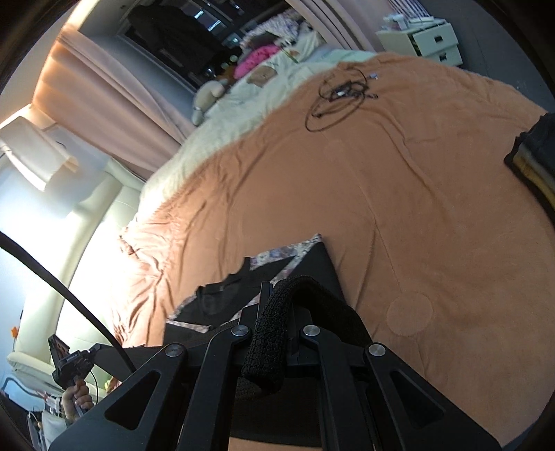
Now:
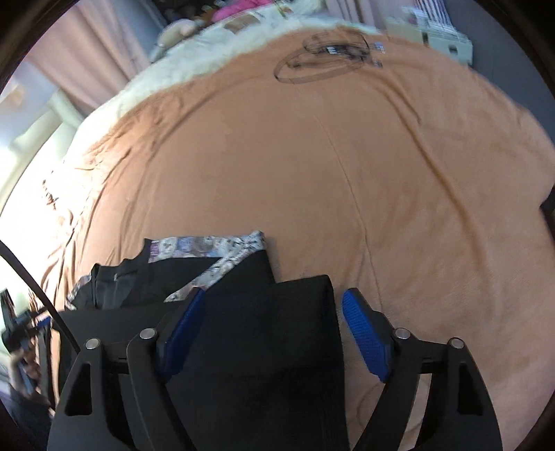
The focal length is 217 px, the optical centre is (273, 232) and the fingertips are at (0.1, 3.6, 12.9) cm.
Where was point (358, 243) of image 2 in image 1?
[371, 227]
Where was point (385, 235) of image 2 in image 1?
[386, 219]
